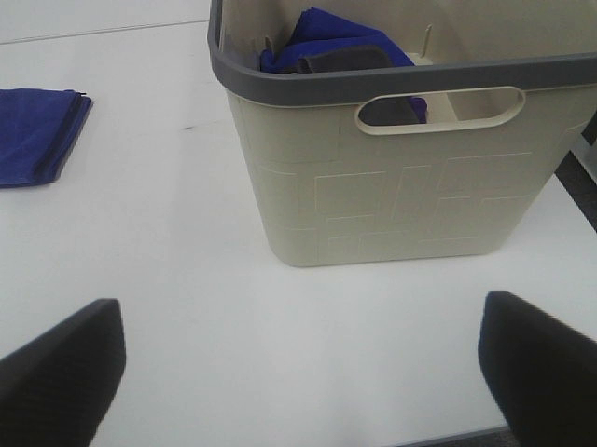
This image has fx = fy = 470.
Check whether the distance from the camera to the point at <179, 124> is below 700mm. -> Yes
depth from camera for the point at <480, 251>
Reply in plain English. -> It's roughly 407mm from the lens.
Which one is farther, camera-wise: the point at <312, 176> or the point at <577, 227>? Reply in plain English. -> The point at <577, 227> is further away.
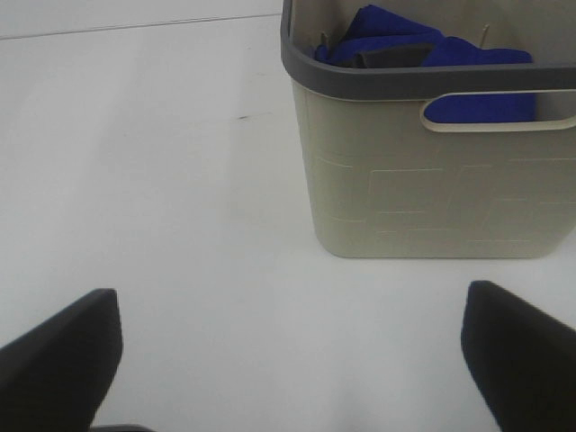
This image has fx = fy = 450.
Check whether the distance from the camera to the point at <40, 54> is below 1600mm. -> Yes
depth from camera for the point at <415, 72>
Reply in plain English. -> It's roughly 232mm from the lens.
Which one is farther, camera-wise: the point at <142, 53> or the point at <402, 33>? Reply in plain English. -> The point at <142, 53> is further away.
